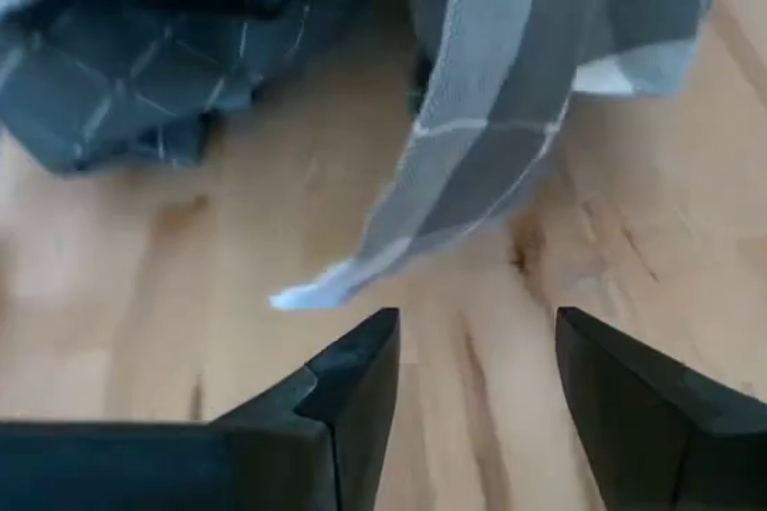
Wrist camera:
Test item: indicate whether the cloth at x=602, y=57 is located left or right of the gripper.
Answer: right
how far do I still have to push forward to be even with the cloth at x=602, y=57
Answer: 6.5 centimeters
